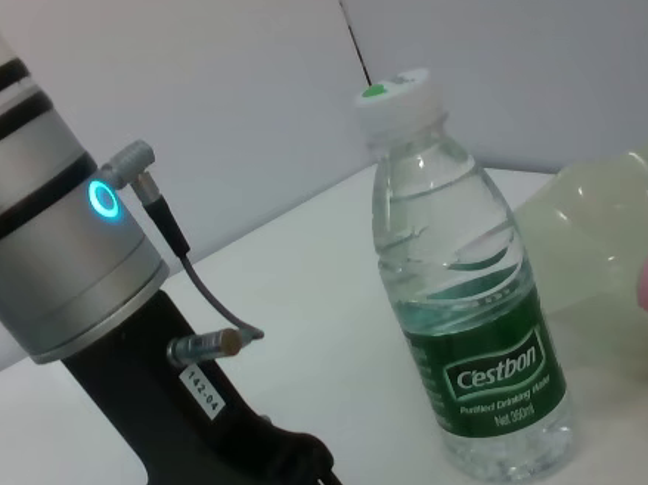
Quick question, how long is the bottle seen at [465, 285]?
A: 8.0 centimeters B: 17.7 centimeters
B
The bottle seen at [465, 285] — how wide is it in reality?
A: 10.1 centimeters B: 5.7 centimeters
B
Which is farther out, the bottle seen at [465, 285] or the plate seen at [645, 226]?
A: the bottle B: the plate
B
